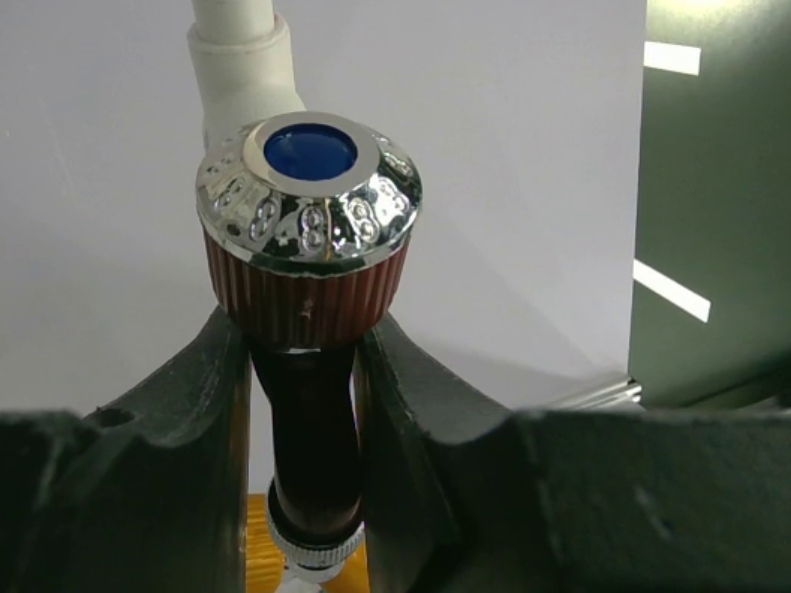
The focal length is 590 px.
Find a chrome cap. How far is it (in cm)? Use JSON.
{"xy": [294, 222], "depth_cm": 9.4}
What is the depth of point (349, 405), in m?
0.126
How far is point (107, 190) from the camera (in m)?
0.606
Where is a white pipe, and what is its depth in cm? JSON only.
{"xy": [241, 53], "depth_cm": 17.9}
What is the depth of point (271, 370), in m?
0.116
